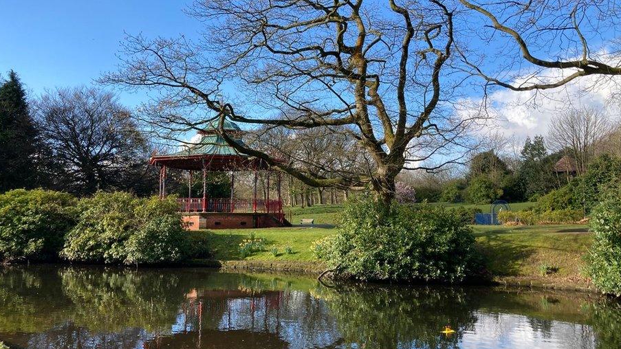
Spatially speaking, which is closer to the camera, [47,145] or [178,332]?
[178,332]

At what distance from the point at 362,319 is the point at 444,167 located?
661cm

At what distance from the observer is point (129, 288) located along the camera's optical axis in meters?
13.0

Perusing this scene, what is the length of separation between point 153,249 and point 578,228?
15569mm

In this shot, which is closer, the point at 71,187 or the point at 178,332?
the point at 178,332

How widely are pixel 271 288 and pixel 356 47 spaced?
7.82 metres

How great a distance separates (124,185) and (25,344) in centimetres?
3347

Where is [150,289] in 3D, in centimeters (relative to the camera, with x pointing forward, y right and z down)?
(1273, -442, 319)

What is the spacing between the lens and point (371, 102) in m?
14.0

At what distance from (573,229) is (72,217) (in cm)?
1969

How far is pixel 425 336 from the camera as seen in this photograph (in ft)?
25.3

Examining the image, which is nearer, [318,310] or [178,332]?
[178,332]

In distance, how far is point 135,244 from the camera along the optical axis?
17.5m

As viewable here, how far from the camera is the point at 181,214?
19.5 m

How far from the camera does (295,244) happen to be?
58.8ft

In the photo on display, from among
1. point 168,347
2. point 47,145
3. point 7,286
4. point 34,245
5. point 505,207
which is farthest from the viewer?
point 47,145

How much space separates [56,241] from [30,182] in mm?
16093

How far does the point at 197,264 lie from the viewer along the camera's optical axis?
59.7 feet

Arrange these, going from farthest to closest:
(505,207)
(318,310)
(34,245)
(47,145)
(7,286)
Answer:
1. (47,145)
2. (505,207)
3. (34,245)
4. (7,286)
5. (318,310)

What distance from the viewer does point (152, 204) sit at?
18.7 metres

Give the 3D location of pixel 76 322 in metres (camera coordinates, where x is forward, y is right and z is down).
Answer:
(8.49, -4.32, 2.74)

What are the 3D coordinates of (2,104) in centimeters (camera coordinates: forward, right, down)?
(3245, -2174, -497)

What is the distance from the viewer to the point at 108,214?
744 inches
